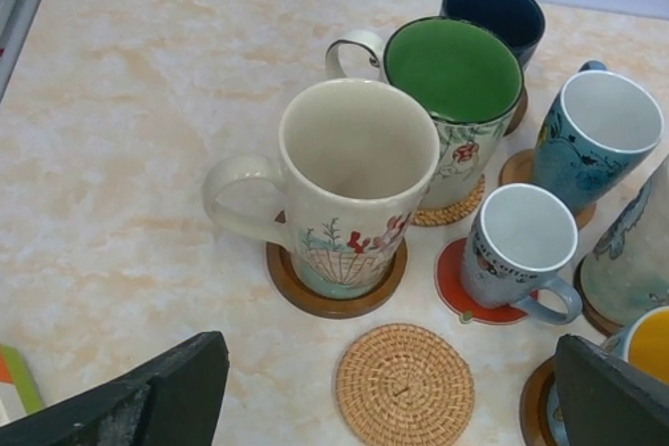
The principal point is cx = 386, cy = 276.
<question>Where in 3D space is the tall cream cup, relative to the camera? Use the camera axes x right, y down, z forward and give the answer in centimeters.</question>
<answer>(-2.3, -7.3, 39.8)</answer>
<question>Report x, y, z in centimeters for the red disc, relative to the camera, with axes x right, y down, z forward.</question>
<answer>(5.7, 1.6, 45.3)</answer>
